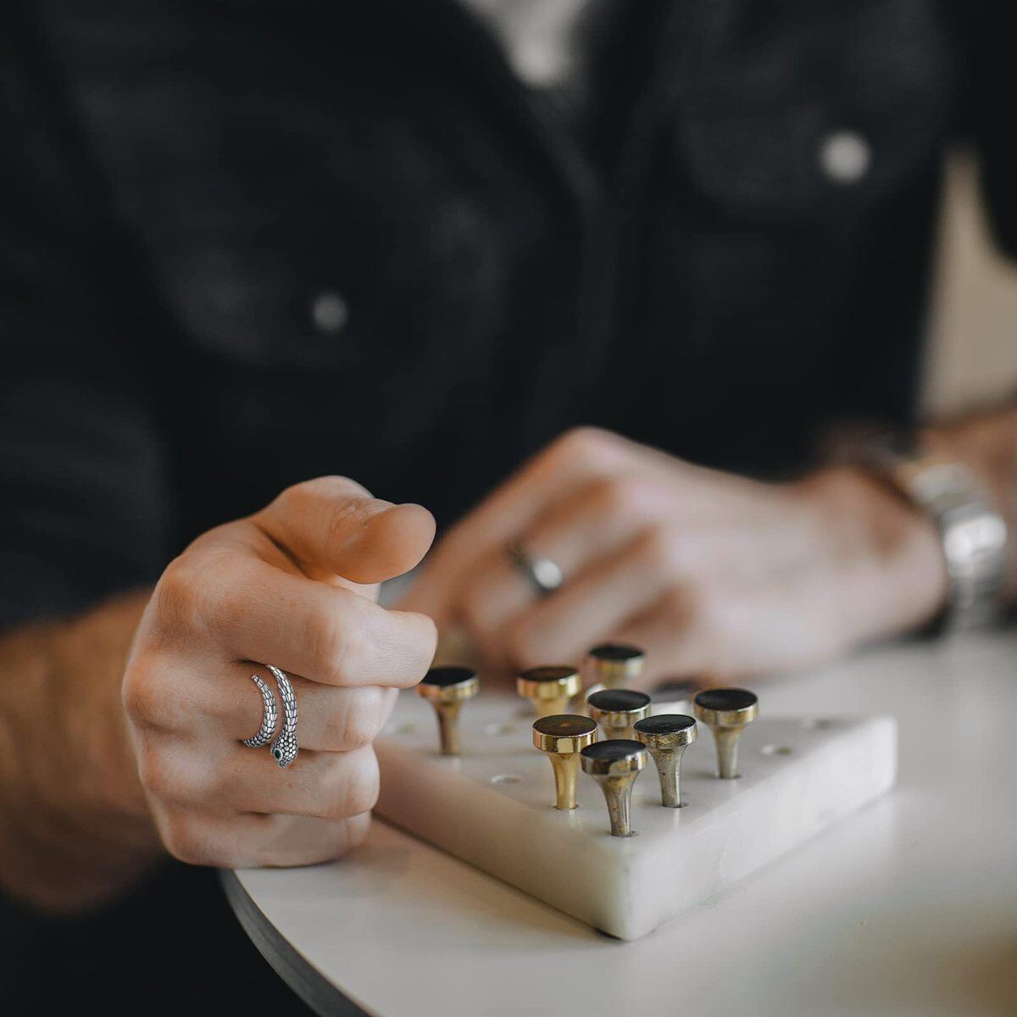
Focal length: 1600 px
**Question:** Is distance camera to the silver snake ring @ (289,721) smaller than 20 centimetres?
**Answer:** No

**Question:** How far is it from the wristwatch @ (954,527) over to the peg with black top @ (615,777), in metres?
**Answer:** Straight line: 0.288 metres.

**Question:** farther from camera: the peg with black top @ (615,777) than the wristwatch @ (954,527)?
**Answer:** No

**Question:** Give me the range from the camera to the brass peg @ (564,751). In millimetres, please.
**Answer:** Roughly 377 millimetres from the viewpoint.

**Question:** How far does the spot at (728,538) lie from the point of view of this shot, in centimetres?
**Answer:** 56.6 centimetres.

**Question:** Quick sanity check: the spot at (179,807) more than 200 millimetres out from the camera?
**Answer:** Yes

